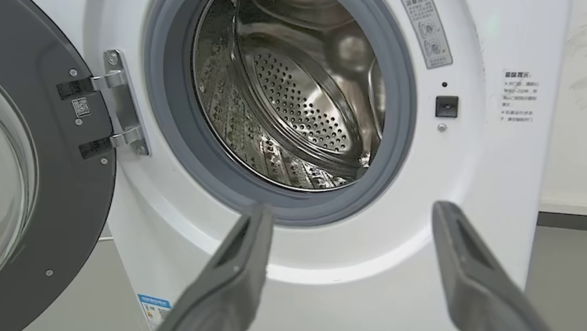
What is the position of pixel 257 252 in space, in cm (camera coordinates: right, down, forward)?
(-0.9, 2.1, 9.7)

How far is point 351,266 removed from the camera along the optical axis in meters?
0.529

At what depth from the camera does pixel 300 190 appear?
603 mm

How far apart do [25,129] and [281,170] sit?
45.2cm

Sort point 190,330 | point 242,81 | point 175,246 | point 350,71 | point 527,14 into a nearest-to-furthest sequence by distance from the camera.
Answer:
point 190,330, point 527,14, point 175,246, point 350,71, point 242,81

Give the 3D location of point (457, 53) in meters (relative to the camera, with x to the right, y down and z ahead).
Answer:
(0.155, -0.106, 0.378)

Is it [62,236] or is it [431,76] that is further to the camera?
[62,236]

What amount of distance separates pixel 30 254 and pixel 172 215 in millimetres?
176

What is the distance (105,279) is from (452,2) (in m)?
1.010

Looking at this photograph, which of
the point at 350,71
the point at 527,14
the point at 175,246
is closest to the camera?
the point at 527,14

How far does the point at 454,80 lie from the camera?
1.278ft

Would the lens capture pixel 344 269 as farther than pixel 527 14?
Yes

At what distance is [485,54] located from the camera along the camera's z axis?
35.1 cm

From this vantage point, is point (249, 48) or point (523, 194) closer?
point (523, 194)

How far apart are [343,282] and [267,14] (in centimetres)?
57.3

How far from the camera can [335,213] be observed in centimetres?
51.0

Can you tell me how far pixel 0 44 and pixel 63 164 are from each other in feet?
0.455

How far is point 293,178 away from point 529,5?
57.0 centimetres

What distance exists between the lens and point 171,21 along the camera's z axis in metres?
0.500

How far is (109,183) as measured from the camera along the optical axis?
0.561m

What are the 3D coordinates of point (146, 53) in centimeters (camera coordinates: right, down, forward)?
(-17.8, -13.5, 53.0)

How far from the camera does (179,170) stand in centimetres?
59.2

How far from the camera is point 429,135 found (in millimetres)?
423
